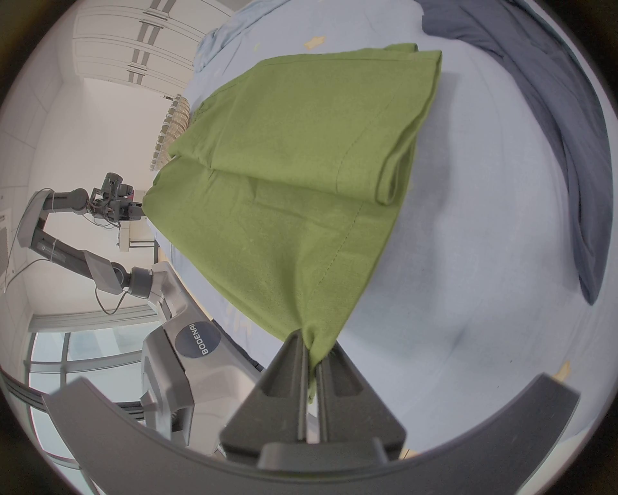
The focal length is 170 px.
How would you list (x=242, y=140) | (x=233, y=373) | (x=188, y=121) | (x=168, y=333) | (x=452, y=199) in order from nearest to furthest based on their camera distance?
1. (x=452, y=199)
2. (x=242, y=140)
3. (x=233, y=373)
4. (x=168, y=333)
5. (x=188, y=121)

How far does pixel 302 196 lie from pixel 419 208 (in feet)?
0.270

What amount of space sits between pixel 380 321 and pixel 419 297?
2.9cm

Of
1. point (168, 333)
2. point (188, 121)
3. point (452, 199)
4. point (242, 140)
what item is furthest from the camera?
point (188, 121)

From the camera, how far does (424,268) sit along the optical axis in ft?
0.277

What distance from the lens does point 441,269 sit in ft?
0.258

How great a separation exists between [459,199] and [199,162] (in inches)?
11.62

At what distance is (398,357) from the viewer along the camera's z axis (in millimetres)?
88

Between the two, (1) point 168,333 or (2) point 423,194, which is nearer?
(2) point 423,194

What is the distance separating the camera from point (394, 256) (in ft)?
0.309

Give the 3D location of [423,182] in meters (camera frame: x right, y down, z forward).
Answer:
(0.069, -0.039, 0.084)

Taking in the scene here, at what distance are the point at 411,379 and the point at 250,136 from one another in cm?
24.4

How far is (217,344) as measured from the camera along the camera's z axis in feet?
0.713

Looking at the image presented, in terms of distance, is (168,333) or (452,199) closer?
(452,199)

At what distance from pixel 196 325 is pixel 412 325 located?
0.312 m

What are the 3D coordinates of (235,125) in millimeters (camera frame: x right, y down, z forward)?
(-86, -143, 158)

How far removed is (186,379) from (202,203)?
228 millimetres

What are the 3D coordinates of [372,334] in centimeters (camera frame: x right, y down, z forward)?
(4.2, 5.6, 9.9)

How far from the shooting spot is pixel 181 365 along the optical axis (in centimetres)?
16.5

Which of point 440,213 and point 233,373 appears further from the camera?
point 233,373

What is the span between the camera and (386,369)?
0.092m

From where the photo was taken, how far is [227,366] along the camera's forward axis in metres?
0.186

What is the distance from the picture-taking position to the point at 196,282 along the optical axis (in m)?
0.253
